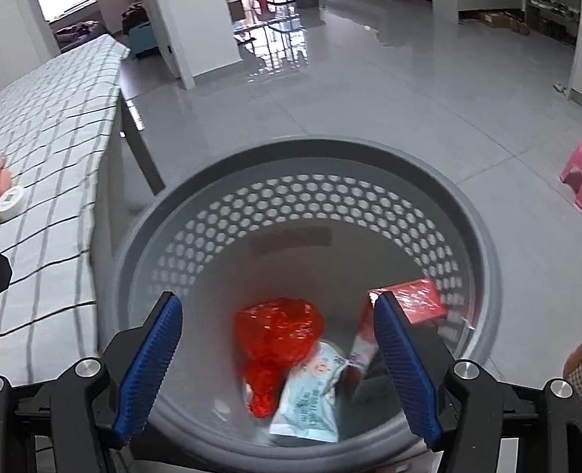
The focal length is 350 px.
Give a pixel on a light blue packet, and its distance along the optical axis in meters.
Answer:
[310, 393], 0.331 meters

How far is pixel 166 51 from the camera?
2.337m

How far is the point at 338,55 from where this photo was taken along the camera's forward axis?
2.215 metres

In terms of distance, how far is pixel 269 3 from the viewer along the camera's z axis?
349.4cm

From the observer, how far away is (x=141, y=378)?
7.8cm

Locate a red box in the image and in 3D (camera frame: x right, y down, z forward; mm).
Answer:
(418, 300), at (91, 46, 237)

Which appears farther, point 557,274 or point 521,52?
point 521,52

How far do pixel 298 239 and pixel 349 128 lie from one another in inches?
52.93

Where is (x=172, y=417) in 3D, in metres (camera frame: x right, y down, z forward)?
(-0.059, 0.092, 0.152)

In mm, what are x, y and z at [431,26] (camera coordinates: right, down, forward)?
(1280, -1852, 2529)

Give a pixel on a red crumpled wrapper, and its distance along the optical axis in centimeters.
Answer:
(279, 331), 34.4 centimeters

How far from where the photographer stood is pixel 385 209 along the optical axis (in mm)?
305

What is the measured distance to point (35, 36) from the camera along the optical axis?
4.835 feet

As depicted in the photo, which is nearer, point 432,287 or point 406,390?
point 406,390

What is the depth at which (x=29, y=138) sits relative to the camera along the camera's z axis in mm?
384

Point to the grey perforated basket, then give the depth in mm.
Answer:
[304, 160], 309 mm

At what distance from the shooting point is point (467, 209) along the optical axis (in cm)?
21.7

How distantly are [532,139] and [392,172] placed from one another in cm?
157.9

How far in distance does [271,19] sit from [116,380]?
3.932 m

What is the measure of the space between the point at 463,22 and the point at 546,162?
221.7 cm

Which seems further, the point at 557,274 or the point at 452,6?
the point at 452,6
